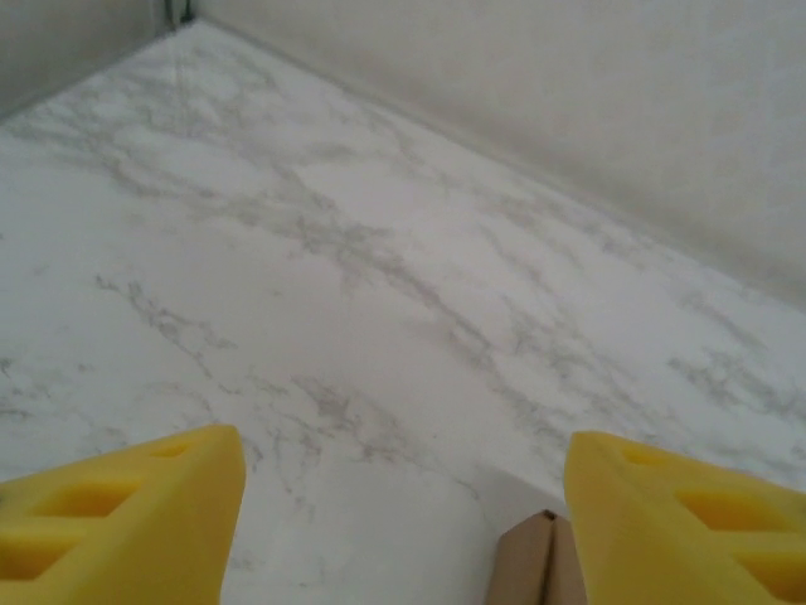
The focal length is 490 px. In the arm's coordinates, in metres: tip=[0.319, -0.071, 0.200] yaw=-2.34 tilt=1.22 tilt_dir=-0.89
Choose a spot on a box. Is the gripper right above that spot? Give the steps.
Box: pixel (539, 565)
Where the gripper would land: (282, 597)
Gap right in the picture ~ 0.106 m
Gap up in the picture ~ 0.011 m
Picture right, in the arm's axes = (cos(yaw), sin(yaw)) = (cos(-2.34), sin(-2.34)) = (-0.696, -0.718)
Picture up, in the arm's axes = (-sin(yaw), cos(yaw)) = (0.718, -0.696)
Move = gap right * picture right + gap up * picture up = 0.106 * (-0.696, -0.718) + 0.011 * (0.718, -0.696) = (-0.066, -0.084) m
Goal = tip + move = (0.319, -0.071) + (-0.066, -0.084) = (0.253, -0.155) m
Length of the move = sqrt((-0.066)**2 + (-0.084)**2) = 0.107 m
Lined up (within 0.02 m)? 0.107 >= 0.02, so no
